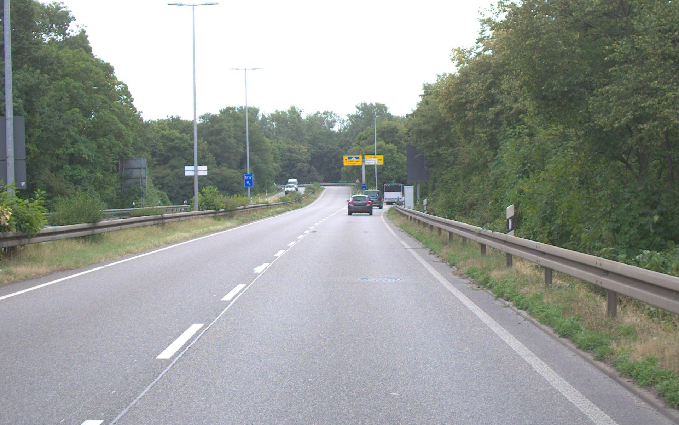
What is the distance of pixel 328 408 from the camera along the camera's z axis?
8.70 m

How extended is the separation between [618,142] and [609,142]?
0.25 m

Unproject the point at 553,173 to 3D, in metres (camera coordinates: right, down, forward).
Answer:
(6.93, -1.10, 38.86)

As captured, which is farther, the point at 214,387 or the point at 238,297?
the point at 238,297

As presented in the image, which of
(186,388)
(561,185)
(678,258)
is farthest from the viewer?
(561,185)

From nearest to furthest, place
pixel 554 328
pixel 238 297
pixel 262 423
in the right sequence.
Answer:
pixel 262 423 < pixel 554 328 < pixel 238 297

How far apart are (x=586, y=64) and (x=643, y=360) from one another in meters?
17.5

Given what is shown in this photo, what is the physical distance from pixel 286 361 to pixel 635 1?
64.7ft

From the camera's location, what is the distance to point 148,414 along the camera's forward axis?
27.8 ft

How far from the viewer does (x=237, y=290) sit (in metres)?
19.1

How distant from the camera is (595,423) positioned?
818 cm

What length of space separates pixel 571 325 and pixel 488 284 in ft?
22.5

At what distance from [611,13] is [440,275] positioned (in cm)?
804

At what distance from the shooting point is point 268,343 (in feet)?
41.3

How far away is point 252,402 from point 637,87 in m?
18.7

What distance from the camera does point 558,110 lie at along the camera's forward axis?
29606mm

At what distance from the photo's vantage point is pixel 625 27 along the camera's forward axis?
2887 cm

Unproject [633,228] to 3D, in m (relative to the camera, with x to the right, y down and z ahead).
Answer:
(6.47, 0.44, 26.45)

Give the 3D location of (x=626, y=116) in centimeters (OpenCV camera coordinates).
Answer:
(609, -192, 2552)

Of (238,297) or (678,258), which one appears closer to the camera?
(238,297)

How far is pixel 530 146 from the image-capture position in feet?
155

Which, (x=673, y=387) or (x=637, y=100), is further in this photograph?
(x=637, y=100)

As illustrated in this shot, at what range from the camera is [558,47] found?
87.7 feet
